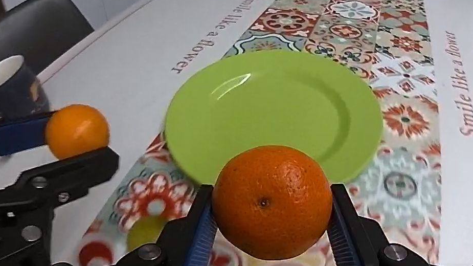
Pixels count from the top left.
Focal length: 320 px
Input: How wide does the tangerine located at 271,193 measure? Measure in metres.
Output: About 0.039m
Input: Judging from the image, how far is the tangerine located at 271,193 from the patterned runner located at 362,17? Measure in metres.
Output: About 0.490m
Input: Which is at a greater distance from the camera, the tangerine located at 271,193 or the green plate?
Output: The green plate
